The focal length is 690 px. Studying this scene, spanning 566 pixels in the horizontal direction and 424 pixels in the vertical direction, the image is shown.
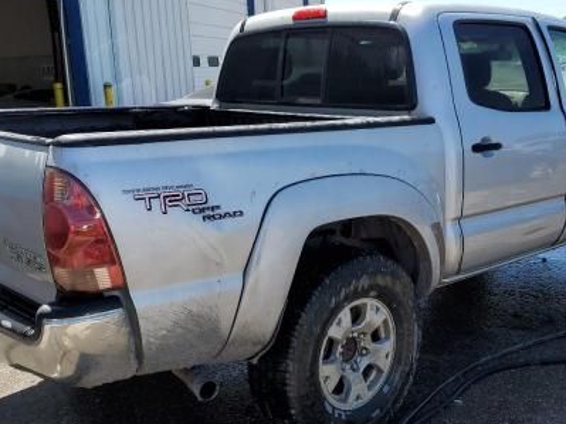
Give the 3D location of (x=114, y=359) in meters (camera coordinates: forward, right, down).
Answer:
(2.34, -0.57, 0.50)

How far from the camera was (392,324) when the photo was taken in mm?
3154

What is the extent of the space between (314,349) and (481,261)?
133 centimetres

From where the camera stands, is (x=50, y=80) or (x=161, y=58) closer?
(x=161, y=58)

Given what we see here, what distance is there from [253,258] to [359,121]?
83cm

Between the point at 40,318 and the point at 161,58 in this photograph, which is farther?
the point at 161,58

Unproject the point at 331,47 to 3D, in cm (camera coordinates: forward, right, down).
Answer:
(381, 26, -90)

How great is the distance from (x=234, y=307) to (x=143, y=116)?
2.21m

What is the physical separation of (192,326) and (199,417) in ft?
3.61

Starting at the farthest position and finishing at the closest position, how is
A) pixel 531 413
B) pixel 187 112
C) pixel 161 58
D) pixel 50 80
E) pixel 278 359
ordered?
pixel 50 80 → pixel 161 58 → pixel 187 112 → pixel 531 413 → pixel 278 359

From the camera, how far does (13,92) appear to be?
54.6ft

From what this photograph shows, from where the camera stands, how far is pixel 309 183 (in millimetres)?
2701

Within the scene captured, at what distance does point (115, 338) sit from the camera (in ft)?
7.54

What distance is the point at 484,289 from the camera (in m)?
5.19

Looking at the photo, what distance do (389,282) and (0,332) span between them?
158cm

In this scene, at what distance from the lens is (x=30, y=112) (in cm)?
388

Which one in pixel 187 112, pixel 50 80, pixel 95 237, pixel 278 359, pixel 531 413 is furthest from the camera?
pixel 50 80

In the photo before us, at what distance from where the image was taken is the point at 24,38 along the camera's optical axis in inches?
666

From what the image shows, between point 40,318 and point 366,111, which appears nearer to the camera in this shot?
point 40,318

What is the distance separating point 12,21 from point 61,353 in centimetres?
1646

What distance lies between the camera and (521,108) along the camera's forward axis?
382cm

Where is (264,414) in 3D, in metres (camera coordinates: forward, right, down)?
(2.91, -0.08, 0.86)

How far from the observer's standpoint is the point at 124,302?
2301 millimetres
